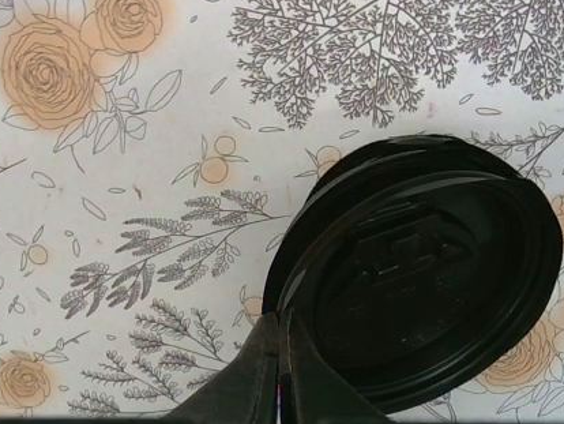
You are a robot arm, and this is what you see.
The point at (533, 206) is at a depth of 16 cm.
The camera sees the point at (162, 409) at a depth of 24 cm.
Looking at the point at (491, 356) and the point at (154, 334), the one further back is the point at (154, 334).
The point at (217, 120) appears at a camera distance of 22 cm.
A string stretched from the point at (217, 120) to the point at (154, 334) would measure 10 cm.
The camera depth at the point at (89, 11) is 22 cm.
In camera coordinates, the point at (290, 68) has a depth of 21 cm.
